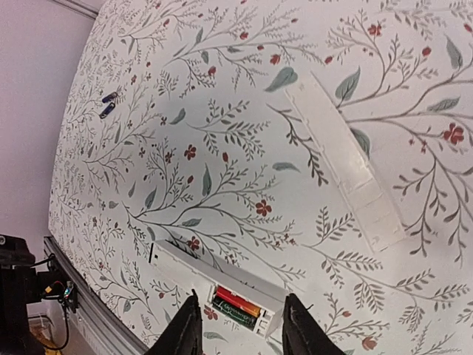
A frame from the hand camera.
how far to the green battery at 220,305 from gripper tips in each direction Left: 1.6 cm; down: 9.8 cm; forward: 7.0 cm
